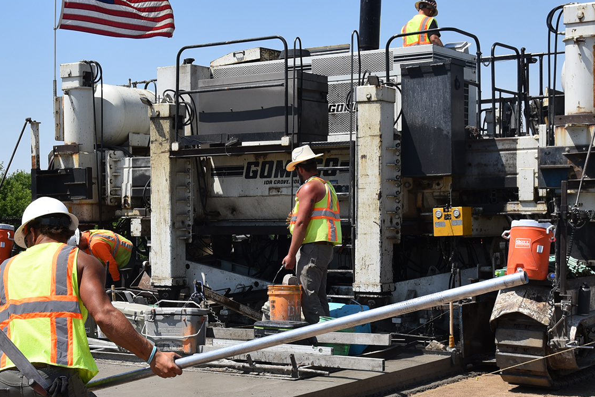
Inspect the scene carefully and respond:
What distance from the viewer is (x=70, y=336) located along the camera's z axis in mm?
4547

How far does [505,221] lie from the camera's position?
11785mm

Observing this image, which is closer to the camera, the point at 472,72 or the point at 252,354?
the point at 252,354

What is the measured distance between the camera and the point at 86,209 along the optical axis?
43.8 ft

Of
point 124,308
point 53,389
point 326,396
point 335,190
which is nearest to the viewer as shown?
point 53,389

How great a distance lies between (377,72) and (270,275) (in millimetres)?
2998

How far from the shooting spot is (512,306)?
9739 mm

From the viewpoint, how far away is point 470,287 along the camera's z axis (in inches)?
193

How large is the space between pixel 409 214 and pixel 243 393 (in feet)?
13.8

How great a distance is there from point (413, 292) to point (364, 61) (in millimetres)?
3225

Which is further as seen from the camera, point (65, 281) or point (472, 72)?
point (472, 72)

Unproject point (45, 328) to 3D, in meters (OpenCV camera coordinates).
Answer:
(-1.17, 0.61, 4.53)

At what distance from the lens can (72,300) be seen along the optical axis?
458 centimetres

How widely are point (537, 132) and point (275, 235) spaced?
346 centimetres

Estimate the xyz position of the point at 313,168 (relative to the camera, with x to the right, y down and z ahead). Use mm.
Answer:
(162, -320, 10679)

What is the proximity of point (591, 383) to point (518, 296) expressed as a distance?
1.44m

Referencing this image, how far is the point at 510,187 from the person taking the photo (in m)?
11.5

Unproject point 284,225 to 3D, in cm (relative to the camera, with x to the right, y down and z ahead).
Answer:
(-17, 33, 1240)

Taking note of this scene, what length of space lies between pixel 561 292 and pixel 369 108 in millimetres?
2943

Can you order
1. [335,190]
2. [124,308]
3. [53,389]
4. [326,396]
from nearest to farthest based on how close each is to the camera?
[53,389] < [326,396] < [124,308] < [335,190]

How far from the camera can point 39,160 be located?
13454 millimetres

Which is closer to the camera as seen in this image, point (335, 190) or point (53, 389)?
point (53, 389)

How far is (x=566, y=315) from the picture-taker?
31.7 feet
